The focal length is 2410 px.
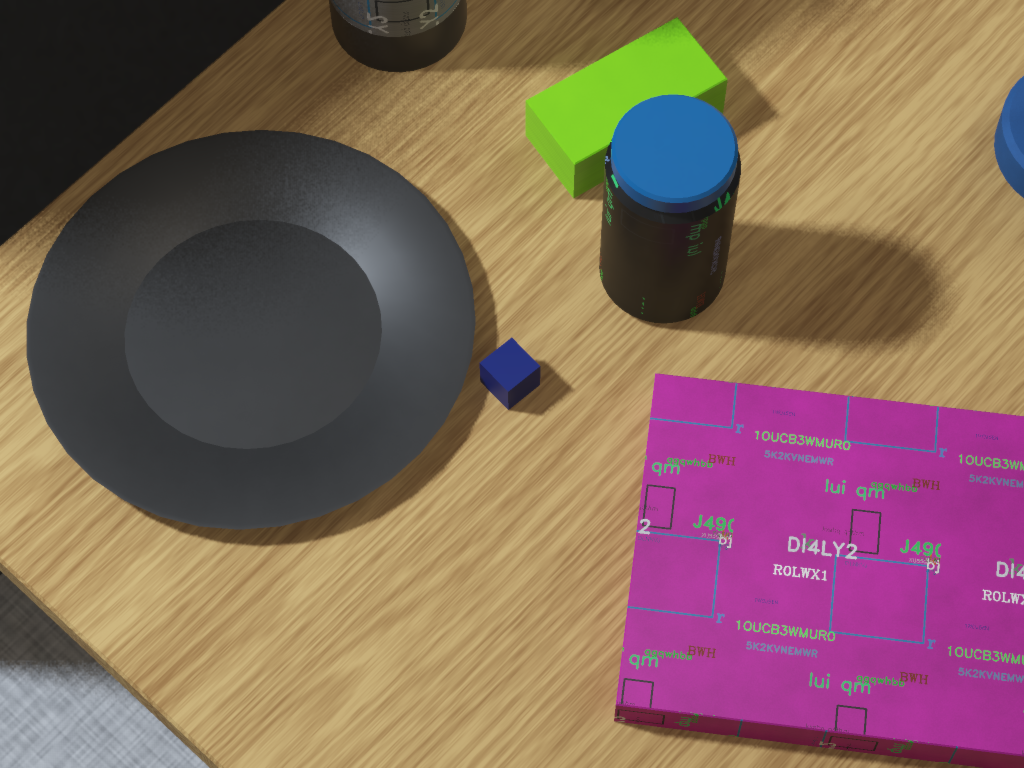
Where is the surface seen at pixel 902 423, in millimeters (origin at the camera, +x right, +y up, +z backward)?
(226, -23, -1398)

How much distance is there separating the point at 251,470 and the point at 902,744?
0.40 meters

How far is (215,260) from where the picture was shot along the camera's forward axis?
1.48 meters

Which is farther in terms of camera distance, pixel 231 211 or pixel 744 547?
pixel 231 211

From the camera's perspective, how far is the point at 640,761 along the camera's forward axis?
1.34 m

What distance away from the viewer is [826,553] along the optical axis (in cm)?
136.3

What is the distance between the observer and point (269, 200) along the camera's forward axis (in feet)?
4.89

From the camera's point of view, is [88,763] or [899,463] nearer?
[899,463]

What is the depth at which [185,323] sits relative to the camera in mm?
1459

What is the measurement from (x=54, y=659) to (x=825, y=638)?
43.46 inches

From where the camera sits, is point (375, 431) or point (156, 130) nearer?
point (375, 431)

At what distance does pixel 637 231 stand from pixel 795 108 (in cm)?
21.4

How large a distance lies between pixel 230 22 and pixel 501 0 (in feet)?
1.50

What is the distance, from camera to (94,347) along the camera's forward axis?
1446 millimetres

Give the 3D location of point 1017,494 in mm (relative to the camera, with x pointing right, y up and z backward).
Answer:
(289, -63, -1378)

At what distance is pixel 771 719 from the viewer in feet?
4.33

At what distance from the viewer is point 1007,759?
1.32 meters
